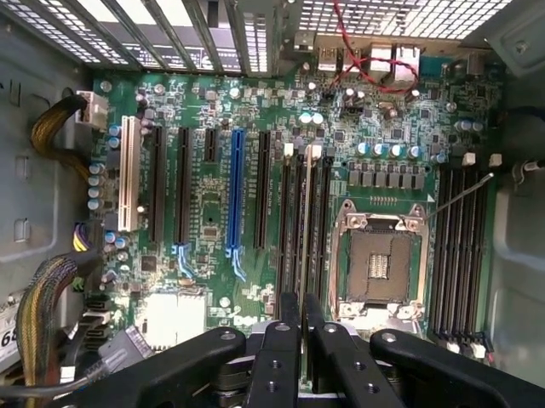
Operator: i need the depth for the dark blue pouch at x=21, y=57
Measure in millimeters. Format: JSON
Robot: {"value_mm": null}
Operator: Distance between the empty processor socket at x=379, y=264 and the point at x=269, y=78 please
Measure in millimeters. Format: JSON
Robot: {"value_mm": 169}
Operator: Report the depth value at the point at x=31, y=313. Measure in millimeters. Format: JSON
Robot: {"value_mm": 178}
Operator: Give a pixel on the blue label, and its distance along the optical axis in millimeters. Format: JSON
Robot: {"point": null, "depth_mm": null}
